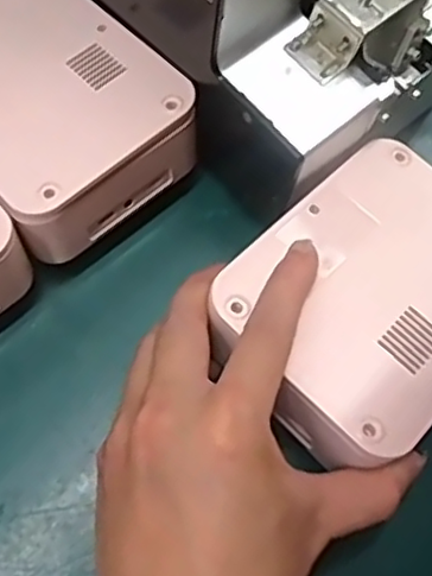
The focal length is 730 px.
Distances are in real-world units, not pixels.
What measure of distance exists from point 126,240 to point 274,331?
4.70 inches

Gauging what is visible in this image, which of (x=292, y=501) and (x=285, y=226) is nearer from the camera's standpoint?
(x=292, y=501)

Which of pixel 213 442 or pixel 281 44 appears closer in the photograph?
pixel 213 442

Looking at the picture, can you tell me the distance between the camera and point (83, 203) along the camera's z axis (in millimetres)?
309

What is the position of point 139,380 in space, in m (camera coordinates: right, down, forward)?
(-0.030, 0.035, 0.282)

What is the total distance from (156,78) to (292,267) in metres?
0.108

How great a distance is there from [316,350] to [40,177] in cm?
13.3

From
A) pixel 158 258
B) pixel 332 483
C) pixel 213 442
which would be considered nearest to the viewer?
pixel 213 442

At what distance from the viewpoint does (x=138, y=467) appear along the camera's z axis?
9.88 inches

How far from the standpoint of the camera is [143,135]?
0.308 metres

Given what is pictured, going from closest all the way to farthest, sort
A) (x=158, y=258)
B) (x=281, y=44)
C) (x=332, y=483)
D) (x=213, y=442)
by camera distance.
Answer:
(x=213, y=442)
(x=332, y=483)
(x=281, y=44)
(x=158, y=258)

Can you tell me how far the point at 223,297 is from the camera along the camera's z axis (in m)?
0.292

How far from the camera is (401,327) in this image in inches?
11.75

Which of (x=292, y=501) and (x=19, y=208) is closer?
(x=292, y=501)

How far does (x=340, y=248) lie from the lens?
0.311 m

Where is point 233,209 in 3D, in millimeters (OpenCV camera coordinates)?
(8, -39, 362)

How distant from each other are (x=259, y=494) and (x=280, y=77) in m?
0.168

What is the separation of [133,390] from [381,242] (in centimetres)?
12.4

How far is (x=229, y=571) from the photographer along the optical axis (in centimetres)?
23.5

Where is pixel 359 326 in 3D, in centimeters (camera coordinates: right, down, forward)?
(5.7, 1.5, 29.6)

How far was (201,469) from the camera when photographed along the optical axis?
0.240 metres

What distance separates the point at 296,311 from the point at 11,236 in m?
0.120

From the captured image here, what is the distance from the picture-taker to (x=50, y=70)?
0.324 m
